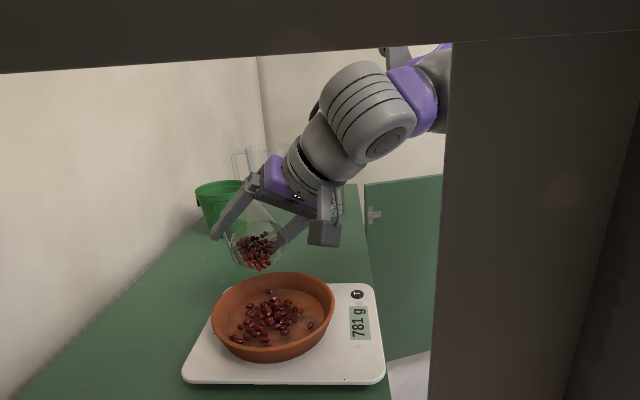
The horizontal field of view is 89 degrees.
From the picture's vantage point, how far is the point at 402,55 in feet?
1.22

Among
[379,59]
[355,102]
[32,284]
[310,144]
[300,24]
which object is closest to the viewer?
[300,24]

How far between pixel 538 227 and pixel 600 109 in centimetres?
2.6

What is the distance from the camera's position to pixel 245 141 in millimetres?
1260

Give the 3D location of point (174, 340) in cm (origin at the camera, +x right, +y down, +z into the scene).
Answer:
(-18.6, 18.0, 42.0)

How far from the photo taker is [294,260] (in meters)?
0.59

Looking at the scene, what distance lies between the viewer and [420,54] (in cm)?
141.9

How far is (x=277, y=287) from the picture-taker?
0.47 m

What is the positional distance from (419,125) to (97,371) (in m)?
0.45

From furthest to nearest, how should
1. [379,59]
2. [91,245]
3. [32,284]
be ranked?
[379,59], [91,245], [32,284]

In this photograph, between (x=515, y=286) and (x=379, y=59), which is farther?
(x=379, y=59)

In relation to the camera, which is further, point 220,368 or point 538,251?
point 220,368

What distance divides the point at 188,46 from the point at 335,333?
38.0 centimetres

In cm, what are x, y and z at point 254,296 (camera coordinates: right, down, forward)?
(-9.1, 13.4, 45.4)

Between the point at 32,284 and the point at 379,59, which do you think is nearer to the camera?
the point at 32,284

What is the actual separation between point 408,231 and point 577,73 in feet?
3.47

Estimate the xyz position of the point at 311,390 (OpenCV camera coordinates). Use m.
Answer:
(-0.009, 0.197, 0.340)

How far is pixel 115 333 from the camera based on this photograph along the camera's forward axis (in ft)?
1.44

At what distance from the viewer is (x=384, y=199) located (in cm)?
102.3

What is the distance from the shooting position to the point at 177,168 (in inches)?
29.02

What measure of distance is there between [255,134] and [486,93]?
4.603 feet

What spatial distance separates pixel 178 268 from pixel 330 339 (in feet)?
1.12

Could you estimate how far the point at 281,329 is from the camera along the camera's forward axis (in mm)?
383
